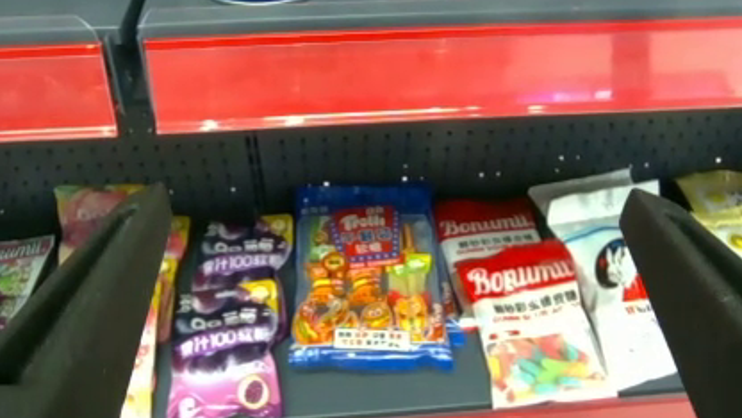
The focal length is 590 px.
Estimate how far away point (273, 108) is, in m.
0.258
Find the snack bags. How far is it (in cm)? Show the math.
Pixel: (364, 275)
Edges: (295, 277), (441, 277)
Apparent size = 441 - 295 = 146 px
Actual size ≈ 15.5 cm
Depth = focal length × actual size / apparent size = 590 × 15.5 / 146 = 62.6 cm
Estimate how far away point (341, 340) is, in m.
0.574
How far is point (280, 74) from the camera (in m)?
0.253
